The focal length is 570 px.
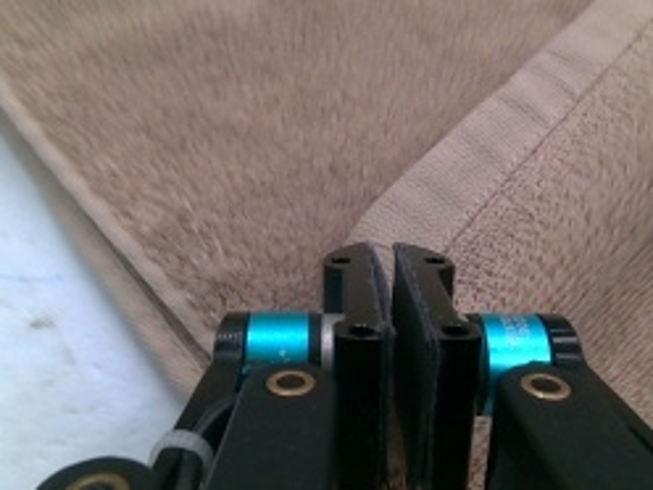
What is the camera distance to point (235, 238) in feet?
0.405

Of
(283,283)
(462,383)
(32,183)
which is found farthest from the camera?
(32,183)

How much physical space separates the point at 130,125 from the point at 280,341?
84 mm

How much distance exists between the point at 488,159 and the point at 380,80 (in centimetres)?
4.4

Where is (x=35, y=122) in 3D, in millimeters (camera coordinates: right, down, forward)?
(-69, -29, 134)

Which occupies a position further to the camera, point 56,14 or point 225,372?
point 56,14

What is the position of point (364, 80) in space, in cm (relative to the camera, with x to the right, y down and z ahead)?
(1.1, -4.7, 16.5)

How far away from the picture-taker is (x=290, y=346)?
0.083 metres

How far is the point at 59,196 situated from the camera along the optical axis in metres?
0.134

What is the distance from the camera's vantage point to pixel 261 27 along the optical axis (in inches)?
6.66

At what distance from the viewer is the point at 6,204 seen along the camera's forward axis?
14.4 centimetres

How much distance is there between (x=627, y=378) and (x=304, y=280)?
70 millimetres

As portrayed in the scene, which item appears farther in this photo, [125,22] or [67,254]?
[125,22]

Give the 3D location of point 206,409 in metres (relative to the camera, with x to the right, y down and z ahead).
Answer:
(-0.015, 0.021, 0.072)

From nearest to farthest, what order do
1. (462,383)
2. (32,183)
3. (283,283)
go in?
(462,383)
(283,283)
(32,183)

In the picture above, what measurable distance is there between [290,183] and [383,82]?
50mm

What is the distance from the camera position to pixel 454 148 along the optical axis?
14.4cm

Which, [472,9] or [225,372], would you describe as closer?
[225,372]

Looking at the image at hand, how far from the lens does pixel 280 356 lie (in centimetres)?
8.3

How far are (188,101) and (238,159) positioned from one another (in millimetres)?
25

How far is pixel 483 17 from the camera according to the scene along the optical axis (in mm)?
185

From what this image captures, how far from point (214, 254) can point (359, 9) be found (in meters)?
0.102

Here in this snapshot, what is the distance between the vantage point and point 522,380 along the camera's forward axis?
0.072m
